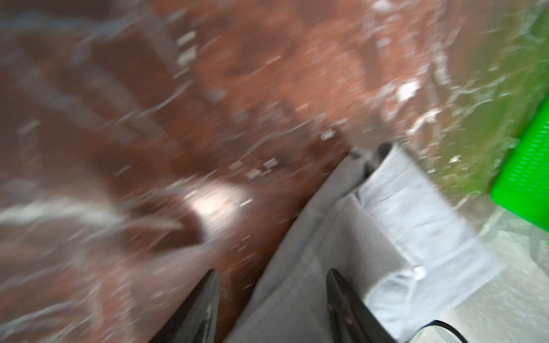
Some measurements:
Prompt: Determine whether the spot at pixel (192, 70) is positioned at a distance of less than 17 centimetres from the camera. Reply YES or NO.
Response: YES

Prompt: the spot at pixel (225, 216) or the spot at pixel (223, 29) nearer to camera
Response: the spot at pixel (223, 29)

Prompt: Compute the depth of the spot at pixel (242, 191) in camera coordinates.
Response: 10.9 centimetres

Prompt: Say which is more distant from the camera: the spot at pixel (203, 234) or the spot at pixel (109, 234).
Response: the spot at pixel (203, 234)

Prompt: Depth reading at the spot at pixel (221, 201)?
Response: 10.5 centimetres

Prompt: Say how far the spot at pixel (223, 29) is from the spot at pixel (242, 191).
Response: 7.2 centimetres

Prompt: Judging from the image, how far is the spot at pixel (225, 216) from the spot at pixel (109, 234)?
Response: 5.1 centimetres

